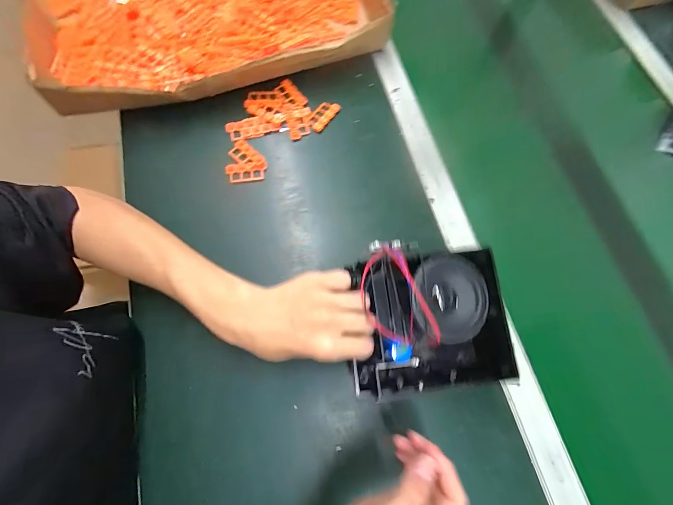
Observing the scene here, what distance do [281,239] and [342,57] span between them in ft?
0.968

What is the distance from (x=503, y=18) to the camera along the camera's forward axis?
826 millimetres

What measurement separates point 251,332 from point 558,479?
1.157ft

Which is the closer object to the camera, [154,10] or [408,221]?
[408,221]

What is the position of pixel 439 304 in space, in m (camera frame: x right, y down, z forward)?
(0.098, 0.050, 0.290)

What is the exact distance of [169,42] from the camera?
0.457m

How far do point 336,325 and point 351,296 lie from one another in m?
0.031

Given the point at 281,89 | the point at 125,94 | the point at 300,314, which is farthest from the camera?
the point at 281,89

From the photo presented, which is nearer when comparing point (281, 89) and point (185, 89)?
point (185, 89)

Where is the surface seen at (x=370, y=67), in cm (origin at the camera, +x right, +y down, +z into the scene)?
(5.4, -29.4, 48.4)

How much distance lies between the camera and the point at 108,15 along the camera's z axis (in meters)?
0.457

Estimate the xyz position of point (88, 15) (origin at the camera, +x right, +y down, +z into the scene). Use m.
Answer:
(-0.372, -0.356, 0.457)

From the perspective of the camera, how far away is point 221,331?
0.865 ft

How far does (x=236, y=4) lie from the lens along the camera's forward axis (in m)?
0.488

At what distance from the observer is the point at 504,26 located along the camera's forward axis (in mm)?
838

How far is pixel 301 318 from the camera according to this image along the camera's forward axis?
0.829 ft

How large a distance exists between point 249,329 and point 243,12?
1.661 feet

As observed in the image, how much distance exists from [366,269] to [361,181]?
18.9 cm

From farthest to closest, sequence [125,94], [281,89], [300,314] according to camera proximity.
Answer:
[281,89] > [125,94] > [300,314]

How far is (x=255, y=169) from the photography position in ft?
1.380

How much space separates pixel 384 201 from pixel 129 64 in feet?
1.342

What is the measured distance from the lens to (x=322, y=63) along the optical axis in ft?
1.516

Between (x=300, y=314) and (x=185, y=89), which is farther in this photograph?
(x=185, y=89)
